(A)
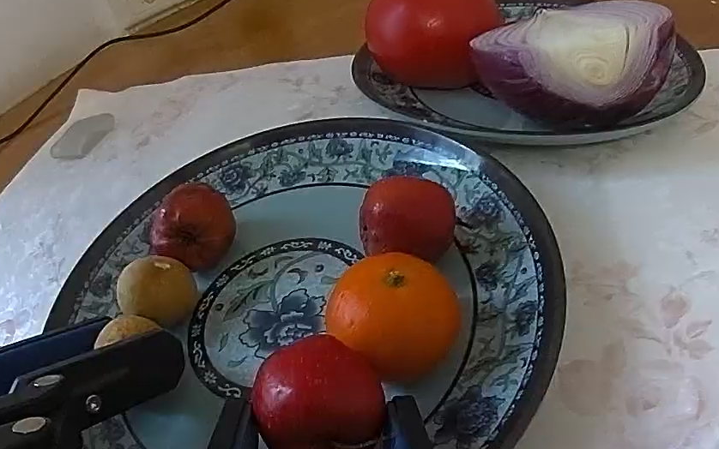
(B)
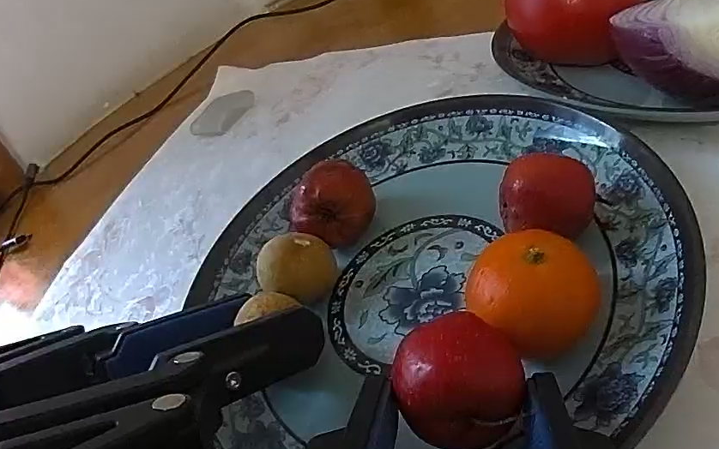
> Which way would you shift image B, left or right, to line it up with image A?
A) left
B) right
A
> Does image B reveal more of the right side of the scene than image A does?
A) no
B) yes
A
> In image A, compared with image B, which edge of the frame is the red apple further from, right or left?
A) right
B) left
A
